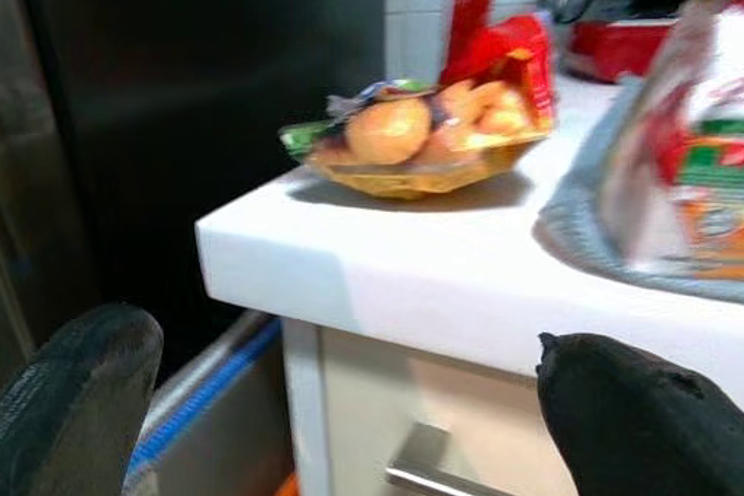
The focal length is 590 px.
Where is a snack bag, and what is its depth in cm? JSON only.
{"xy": [409, 139], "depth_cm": 22.1}
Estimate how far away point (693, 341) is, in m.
0.17
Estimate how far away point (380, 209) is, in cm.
25.1
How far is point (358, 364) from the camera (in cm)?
25.4
